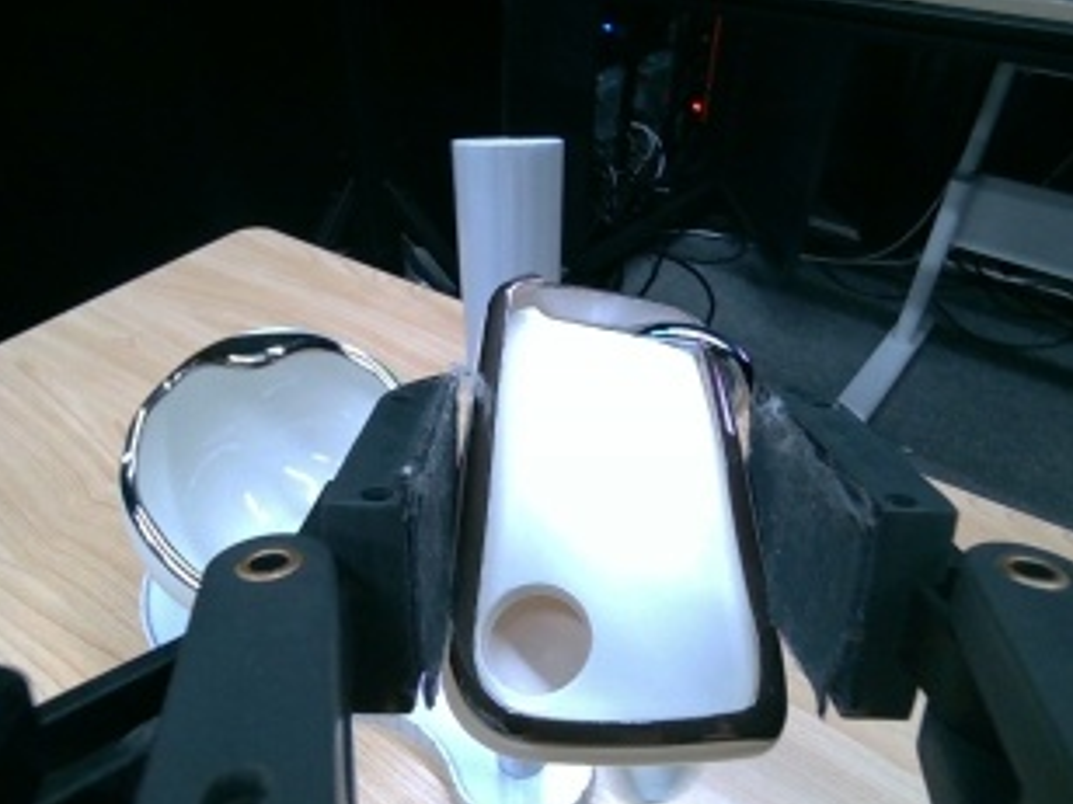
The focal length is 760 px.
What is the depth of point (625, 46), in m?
1.734
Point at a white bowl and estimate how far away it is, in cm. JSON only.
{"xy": [242, 429], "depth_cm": 35.5}
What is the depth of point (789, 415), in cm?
9.1
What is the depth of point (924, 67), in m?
1.684
